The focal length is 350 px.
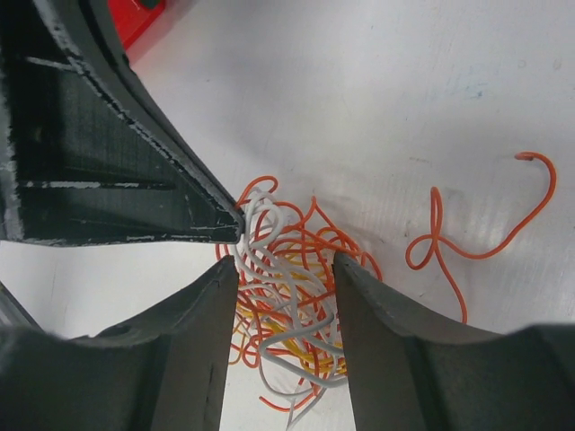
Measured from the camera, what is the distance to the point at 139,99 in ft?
0.392

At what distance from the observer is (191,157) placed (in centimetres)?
13.4

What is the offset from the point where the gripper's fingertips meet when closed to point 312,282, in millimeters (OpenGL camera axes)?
(14, -15, -35)

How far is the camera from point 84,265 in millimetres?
369

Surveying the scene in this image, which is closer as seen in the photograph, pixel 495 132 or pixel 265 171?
pixel 495 132

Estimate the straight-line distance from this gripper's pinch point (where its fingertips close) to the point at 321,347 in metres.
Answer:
0.054

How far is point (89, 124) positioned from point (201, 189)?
4.4 centimetres

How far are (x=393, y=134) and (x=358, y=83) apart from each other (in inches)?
1.43

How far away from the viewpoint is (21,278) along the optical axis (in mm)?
480

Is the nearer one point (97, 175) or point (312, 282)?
point (97, 175)

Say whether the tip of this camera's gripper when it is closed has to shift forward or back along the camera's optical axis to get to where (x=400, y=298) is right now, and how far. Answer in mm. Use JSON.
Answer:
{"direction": "back", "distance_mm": 55}

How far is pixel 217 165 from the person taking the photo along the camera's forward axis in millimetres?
252

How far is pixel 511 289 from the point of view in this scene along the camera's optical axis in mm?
145

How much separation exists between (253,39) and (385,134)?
0.400 ft

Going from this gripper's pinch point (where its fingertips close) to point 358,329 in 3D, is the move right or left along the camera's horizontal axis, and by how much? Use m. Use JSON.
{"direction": "right", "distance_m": 0.022}

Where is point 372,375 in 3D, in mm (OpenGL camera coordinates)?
(21, -38, -86)

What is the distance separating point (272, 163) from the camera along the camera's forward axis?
0.223 meters

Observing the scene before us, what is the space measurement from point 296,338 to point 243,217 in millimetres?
73

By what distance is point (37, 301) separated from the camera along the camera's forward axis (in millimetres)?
444

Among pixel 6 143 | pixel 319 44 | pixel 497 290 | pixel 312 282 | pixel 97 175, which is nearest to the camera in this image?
pixel 6 143

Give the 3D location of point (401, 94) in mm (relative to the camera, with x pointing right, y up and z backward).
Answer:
(57, 63, -175)

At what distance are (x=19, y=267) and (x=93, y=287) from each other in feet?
0.727

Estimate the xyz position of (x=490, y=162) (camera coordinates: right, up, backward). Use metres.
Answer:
(0.088, 0.025, -0.151)

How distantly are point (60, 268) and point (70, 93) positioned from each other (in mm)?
364

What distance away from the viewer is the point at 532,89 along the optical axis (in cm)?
14.3

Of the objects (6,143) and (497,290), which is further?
(497,290)

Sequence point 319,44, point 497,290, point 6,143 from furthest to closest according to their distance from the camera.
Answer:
point 319,44 → point 497,290 → point 6,143
